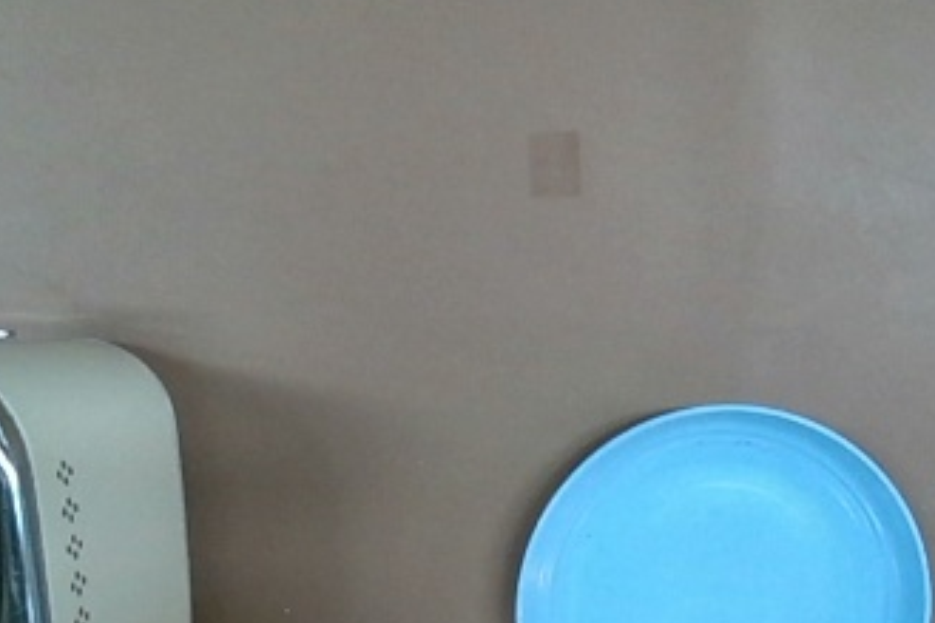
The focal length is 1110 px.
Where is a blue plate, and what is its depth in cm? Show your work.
Position in the image: (726, 581)
Edge pixels: (518, 607), (930, 607)
Span in the image = 930 - 518 = 412 px
True span ≈ 19.9 cm
Distance = focal length × true span / span in the image = 1110 × 19.9 / 412 = 53.6 cm
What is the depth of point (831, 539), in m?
0.54
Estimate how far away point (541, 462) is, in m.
0.54
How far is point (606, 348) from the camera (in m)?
0.53
